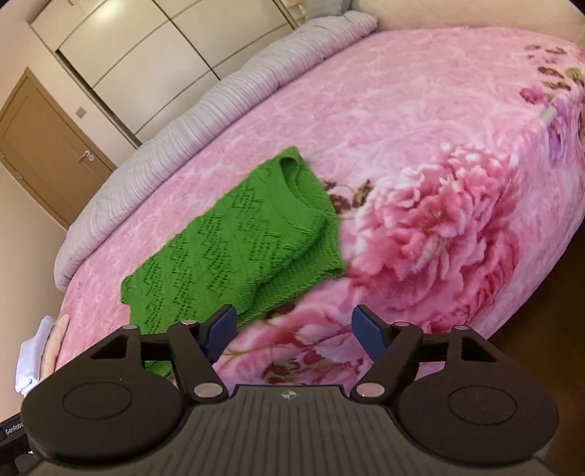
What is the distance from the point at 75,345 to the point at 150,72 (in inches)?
83.05

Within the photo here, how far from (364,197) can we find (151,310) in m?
0.368

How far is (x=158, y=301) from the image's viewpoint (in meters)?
0.400

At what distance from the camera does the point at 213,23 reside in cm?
157.7

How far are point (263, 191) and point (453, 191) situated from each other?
264 mm

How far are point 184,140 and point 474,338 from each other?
3.864 feet

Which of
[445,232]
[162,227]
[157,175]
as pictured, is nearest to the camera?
[445,232]

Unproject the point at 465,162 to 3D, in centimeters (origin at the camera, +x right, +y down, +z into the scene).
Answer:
(21.0, -10.1, 26.0)

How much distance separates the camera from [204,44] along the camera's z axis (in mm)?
1682

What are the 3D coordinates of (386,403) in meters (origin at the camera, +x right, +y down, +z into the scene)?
(0.023, 0.037, 0.054)

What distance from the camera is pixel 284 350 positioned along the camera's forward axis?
261mm

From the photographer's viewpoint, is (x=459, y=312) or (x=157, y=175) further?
(x=157, y=175)

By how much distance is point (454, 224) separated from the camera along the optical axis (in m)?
0.231

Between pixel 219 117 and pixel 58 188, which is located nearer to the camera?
pixel 219 117

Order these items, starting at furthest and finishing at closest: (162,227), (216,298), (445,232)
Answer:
(162,227) → (216,298) → (445,232)

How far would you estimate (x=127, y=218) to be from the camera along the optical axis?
1109mm

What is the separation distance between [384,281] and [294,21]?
2477mm

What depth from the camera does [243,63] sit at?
1916 millimetres

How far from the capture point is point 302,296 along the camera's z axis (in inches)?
10.58

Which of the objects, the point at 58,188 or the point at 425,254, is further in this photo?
the point at 58,188

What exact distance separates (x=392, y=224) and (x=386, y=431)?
256 mm

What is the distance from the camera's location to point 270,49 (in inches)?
40.04

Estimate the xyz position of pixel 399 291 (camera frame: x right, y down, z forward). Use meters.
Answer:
(0.109, 0.042, 0.246)
